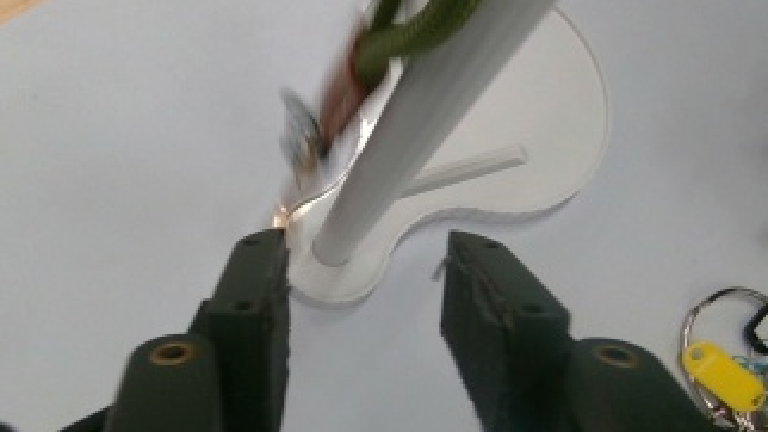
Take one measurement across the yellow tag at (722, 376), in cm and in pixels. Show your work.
Physical size ≈ 2.2 cm
Edges: (711, 392), (734, 362)
Apparent size = sqrt((734 - 711)^2 + (392 - 362)^2) = 38 px
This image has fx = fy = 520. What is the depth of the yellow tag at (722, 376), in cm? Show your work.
Depth = focal length * physical size / apparent size = 520 * 2.2 / 38 = 30.1 cm
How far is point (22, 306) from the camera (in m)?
0.23
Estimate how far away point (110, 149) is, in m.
0.26
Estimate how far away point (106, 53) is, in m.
0.27
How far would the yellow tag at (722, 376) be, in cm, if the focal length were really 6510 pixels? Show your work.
Depth = focal length * physical size / apparent size = 6510 * 2.2 / 38 = 376.9 cm
